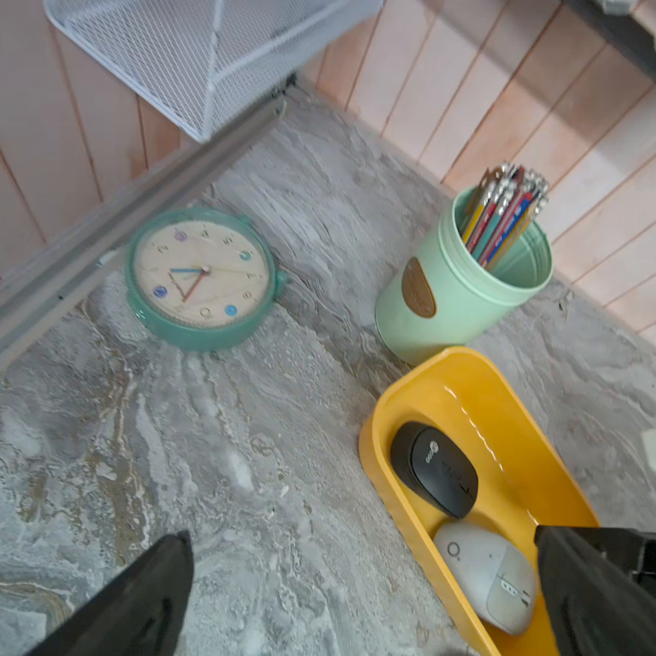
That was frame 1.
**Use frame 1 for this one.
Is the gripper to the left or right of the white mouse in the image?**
left

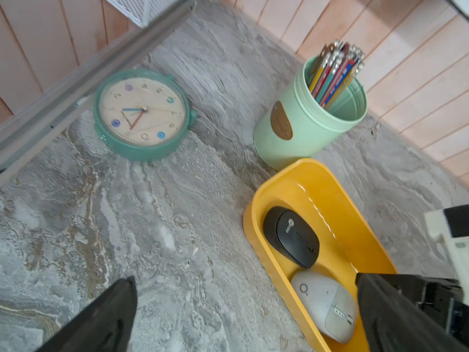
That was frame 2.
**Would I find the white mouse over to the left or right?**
right

